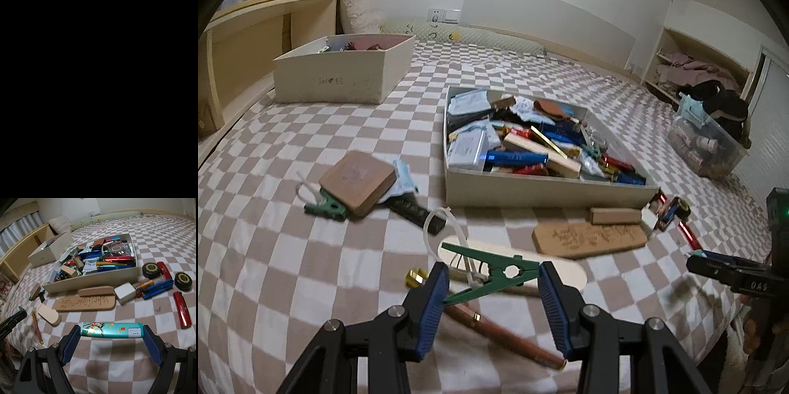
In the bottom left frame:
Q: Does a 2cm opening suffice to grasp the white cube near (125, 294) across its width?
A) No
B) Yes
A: A)
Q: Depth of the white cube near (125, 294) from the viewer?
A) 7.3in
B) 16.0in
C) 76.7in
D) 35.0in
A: A)
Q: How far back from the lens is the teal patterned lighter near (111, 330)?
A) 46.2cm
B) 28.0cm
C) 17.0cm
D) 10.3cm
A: D)
